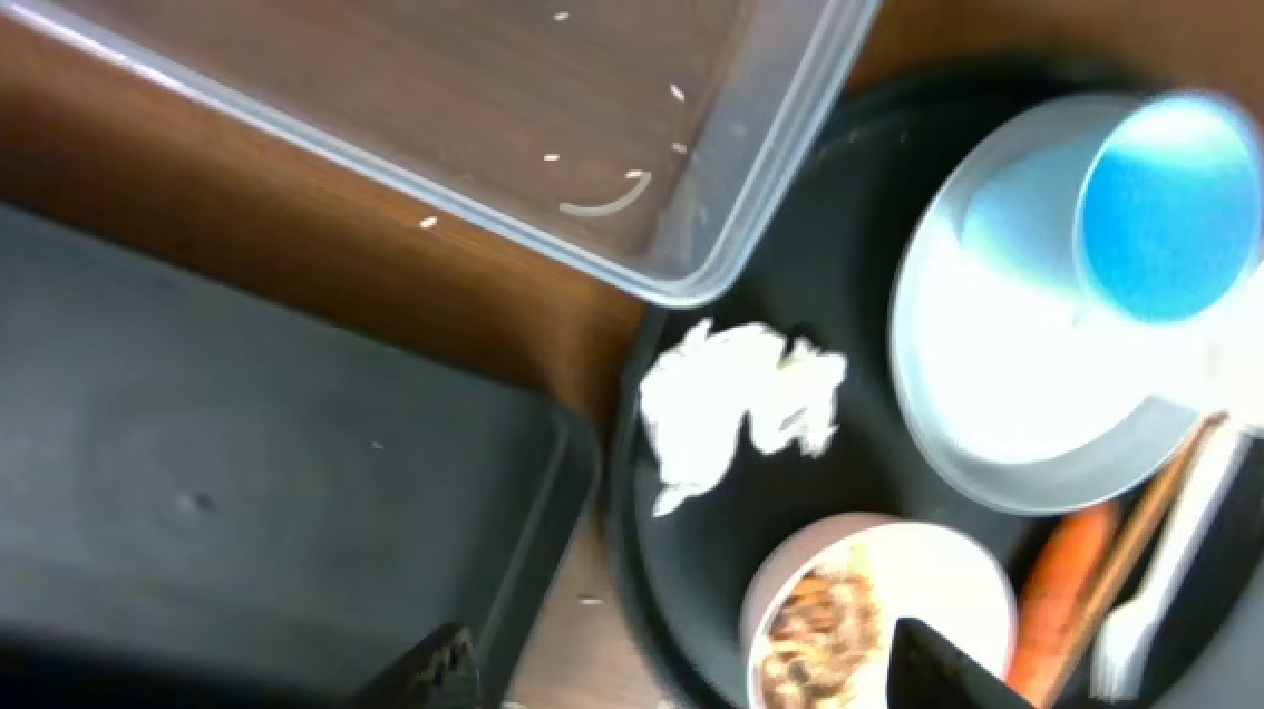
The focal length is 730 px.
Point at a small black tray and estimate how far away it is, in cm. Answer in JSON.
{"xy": [901, 132], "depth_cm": 30.9}
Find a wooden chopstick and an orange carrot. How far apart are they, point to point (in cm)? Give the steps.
Wooden chopstick: pixel (1140, 527), depth ≈ 37.6 cm
Orange carrot: pixel (1075, 549), depth ≈ 35.5 cm
Difference in the image plane ≈ 4.6 cm
Depth difference = 37.6 − 35.5 = 2.1 cm
Total distance = √(difference in the image plane² + depth difference²) = √(4.6² + 2.1²) = 5.1 cm
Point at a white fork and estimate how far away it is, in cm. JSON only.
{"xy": [1129, 625], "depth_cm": 38.7}
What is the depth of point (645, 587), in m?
0.319
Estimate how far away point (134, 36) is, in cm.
24.3
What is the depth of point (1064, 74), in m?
0.315
